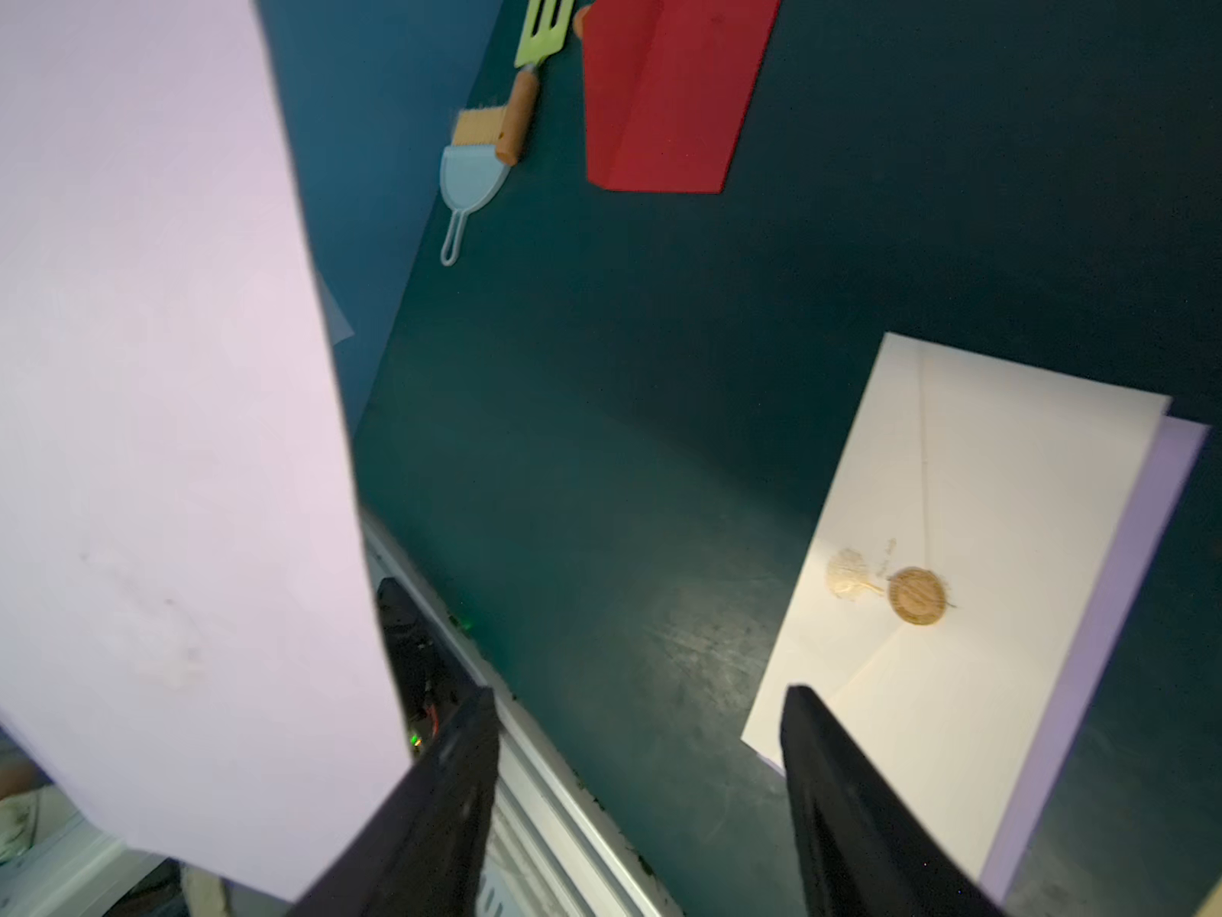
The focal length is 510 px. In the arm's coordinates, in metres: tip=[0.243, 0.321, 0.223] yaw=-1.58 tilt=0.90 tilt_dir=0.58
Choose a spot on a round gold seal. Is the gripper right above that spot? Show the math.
Round gold seal: pixel (915, 590)
Spot straight below the gripper: (868, 623)
Error right in the image ~ 0.023 m
Error up in the image ~ 0.015 m
Image right, in the arm's axes = (cos(yaw), sin(yaw)) = (cos(-1.58), sin(-1.58)) = (-0.009, -1.000)
Image up, in the arm's axes = (-sin(yaw), cos(yaw)) = (1.000, -0.009)
Move = error right * image right + error up * image up = 0.023 * (-0.009, -1.000) + 0.015 * (1.000, -0.009) = (0.015, -0.023) m
New position = tip + move = (0.243, 0.321) + (0.015, -0.023) = (0.258, 0.298) m
Distance to move = sqrt(0.015**2 + (-0.023)**2) = 0.027 m
Lined up (within 0.02 m)? 0.027 >= 0.02, so no
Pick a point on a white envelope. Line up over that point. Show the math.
White envelope: pixel (991, 460)
Spot straight below the gripper: (868, 623)
Error right in the image ~ 0.061 m
Error up in the image ~ 0.072 m
Image right, in the arm's axes = (cos(yaw), sin(yaw)) = (cos(-1.58), sin(-1.58)) = (-0.009, -1.000)
Image up, in the arm's axes = (-sin(yaw), cos(yaw)) = (1.000, -0.009)
Move = error right * image right + error up * image up = 0.061 * (-0.009, -1.000) + 0.072 * (1.000, -0.009) = (0.071, -0.062) m
New position = tip + move = (0.243, 0.321) + (0.071, -0.062) = (0.314, 0.259) m
Distance to move = sqrt(0.071**2 + (-0.062)**2) = 0.094 m
Lined up to begin with (within 0.02 m)? 0.094 >= 0.02, so no
